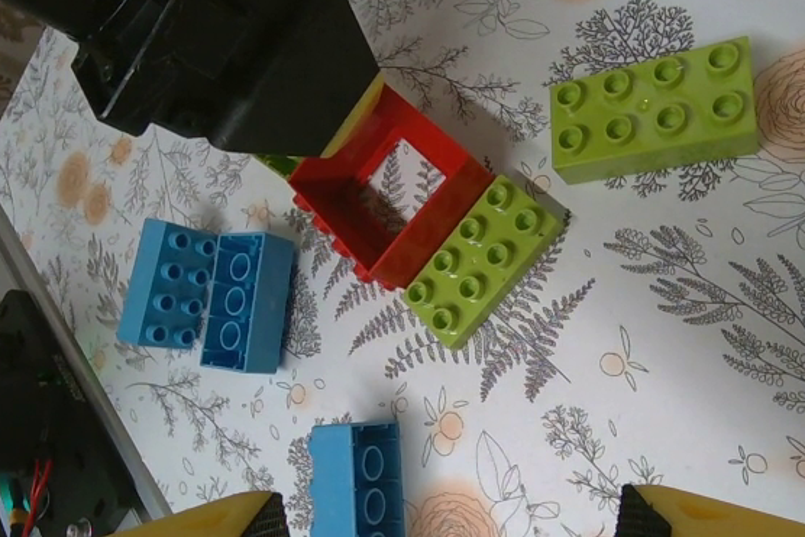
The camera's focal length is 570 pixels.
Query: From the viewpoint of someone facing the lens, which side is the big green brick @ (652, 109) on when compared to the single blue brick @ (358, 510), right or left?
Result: Left.
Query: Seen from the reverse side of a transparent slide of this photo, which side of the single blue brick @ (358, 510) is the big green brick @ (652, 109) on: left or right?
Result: Left.
